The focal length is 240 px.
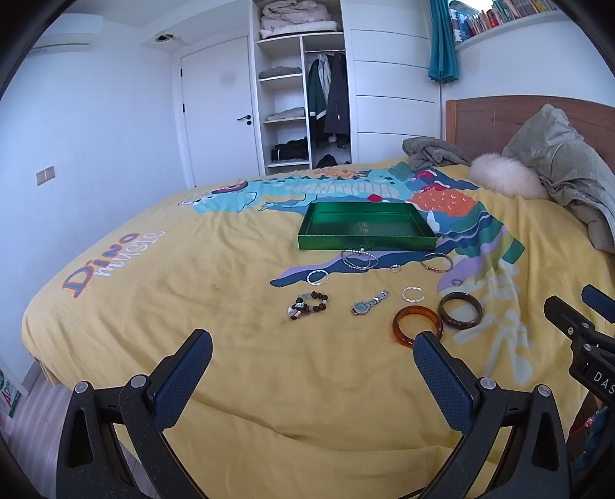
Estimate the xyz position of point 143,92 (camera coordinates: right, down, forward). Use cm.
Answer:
(-167.3, -167.8, 142.1)

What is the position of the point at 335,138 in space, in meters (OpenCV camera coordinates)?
(0.189, -1.037, 1.803)

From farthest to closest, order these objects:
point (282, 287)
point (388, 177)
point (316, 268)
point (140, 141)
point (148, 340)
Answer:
1. point (140, 141)
2. point (388, 177)
3. point (316, 268)
4. point (282, 287)
5. point (148, 340)

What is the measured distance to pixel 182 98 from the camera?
1.881 m

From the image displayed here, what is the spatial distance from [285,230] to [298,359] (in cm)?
37.6

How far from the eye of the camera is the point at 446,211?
0.590 m

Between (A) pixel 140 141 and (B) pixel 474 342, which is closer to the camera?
(B) pixel 474 342

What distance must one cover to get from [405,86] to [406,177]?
3.372 feet

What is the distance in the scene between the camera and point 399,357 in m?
0.271

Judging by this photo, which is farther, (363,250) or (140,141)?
(140,141)

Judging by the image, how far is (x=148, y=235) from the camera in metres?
0.682

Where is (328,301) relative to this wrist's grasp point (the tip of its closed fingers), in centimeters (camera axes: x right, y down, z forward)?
(2.4, 2.9, 24.0)

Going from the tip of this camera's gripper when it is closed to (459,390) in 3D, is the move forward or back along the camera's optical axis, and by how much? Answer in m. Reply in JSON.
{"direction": "back", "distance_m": 0.072}

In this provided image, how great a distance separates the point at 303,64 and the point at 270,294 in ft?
6.066

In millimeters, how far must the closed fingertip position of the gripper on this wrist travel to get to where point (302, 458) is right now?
161

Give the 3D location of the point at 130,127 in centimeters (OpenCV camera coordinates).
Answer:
(-167.6, -123.9, 142.3)

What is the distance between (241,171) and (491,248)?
2.438 meters

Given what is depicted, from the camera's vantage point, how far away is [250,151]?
7.286 feet

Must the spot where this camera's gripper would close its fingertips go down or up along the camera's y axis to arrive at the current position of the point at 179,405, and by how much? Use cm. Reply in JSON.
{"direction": "down", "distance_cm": 1.8}

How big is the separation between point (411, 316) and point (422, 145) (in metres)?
0.937

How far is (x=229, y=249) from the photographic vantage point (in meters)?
0.533

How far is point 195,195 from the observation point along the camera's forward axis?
1.091 meters

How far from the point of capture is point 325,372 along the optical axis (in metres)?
0.266

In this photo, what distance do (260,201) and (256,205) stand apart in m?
0.036

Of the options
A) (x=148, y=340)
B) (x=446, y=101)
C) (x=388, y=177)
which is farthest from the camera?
(x=446, y=101)

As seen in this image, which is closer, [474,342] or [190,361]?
[190,361]

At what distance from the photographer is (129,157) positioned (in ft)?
4.956
